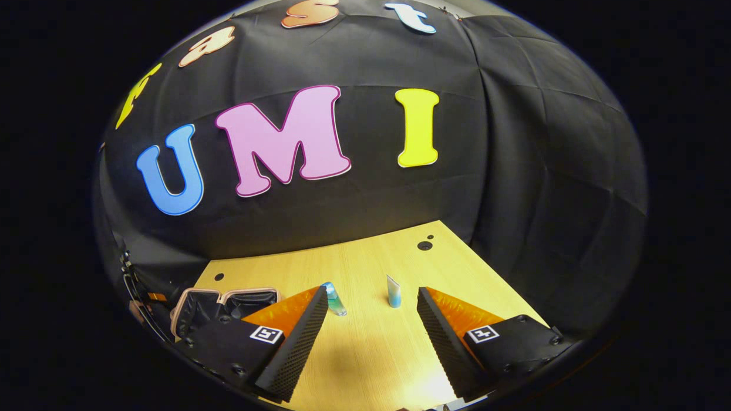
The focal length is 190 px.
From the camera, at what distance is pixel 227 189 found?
1.485ft

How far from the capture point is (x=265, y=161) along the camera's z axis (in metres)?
0.45

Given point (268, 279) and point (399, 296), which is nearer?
point (399, 296)

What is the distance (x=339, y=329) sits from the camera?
1.210 ft

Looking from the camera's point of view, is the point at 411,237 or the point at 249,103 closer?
the point at 249,103

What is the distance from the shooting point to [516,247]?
60.9 cm

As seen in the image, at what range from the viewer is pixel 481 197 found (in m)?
0.73

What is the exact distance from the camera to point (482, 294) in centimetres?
38.5

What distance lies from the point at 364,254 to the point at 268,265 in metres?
0.38

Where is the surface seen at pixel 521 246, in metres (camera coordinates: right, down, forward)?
(0.685, 0.203, 0.585)

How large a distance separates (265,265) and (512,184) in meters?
1.04

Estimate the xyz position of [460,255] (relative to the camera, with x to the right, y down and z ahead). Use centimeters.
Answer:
(31.8, 19.1, 55.1)

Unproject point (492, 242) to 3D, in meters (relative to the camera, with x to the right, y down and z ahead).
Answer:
(0.599, 0.194, 0.715)

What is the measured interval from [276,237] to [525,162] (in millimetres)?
991

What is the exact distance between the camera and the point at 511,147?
531 mm

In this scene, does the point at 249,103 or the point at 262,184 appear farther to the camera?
the point at 262,184

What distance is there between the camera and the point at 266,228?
57.6 cm

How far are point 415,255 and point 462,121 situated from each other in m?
0.57

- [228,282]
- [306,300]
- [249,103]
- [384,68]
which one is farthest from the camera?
[228,282]

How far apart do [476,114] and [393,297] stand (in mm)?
759

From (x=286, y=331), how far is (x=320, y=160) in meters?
0.49

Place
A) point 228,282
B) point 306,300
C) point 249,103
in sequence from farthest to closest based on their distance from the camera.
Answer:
point 228,282 → point 249,103 → point 306,300

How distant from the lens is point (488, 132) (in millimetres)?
592
